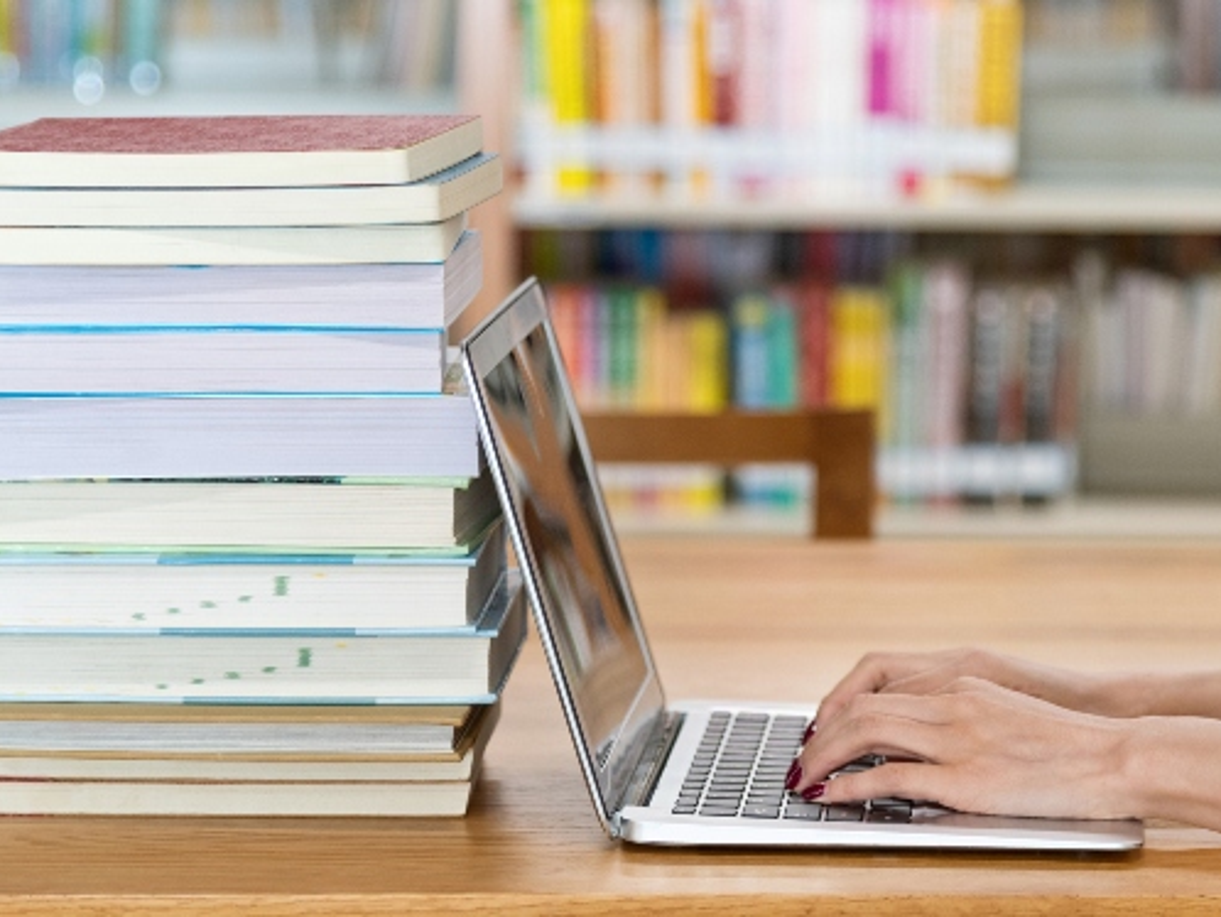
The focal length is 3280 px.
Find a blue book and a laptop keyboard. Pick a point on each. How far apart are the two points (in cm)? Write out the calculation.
Blue book: pixel (207, 592), depth ~ 142.7 cm
Laptop keyboard: pixel (761, 776), depth ~ 148.9 cm
Difference in the image plane ~ 26.0 cm
Depth difference = 148.9 - 142.7 = 6.2 cm
Straight-line distance = sqrt(difference in the image plane**2 + depth difference**2) = sqrt(26.0**2 + 6.2**2) = 26.7 cm
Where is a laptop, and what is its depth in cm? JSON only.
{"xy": [619, 663], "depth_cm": 153.4}
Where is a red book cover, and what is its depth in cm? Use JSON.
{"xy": [224, 136], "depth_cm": 145.5}
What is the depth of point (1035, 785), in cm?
141.6
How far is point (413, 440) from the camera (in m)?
1.420
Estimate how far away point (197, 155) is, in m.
1.403
